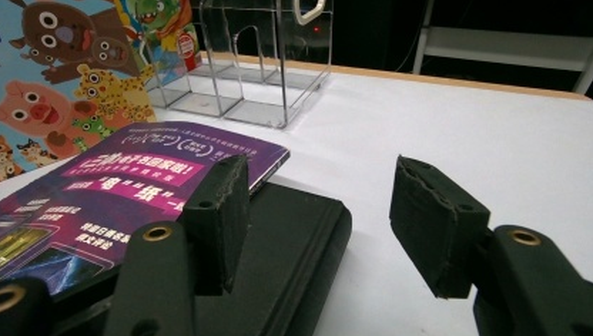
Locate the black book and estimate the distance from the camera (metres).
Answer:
(294, 234), 0.164 metres

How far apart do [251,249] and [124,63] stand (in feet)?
0.81

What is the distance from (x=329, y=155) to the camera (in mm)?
282

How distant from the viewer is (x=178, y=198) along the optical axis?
0.18 metres

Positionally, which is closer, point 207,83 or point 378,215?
point 378,215

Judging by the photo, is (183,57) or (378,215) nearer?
(378,215)

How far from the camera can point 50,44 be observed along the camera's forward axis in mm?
257

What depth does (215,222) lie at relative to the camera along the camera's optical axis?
72 mm

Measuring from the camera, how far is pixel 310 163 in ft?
0.90

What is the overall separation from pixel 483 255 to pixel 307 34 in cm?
29.6

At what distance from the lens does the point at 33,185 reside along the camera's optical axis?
0.764ft

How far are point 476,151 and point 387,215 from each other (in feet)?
0.40

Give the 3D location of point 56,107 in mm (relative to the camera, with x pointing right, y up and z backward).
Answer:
(-216, 55, -277)

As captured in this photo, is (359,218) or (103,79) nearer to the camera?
(359,218)

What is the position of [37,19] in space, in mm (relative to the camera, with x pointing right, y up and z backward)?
(-206, 119, -245)

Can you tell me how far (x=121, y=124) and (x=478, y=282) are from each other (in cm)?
33.9

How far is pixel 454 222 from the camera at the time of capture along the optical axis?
0.234ft

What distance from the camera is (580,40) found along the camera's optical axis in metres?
1.43
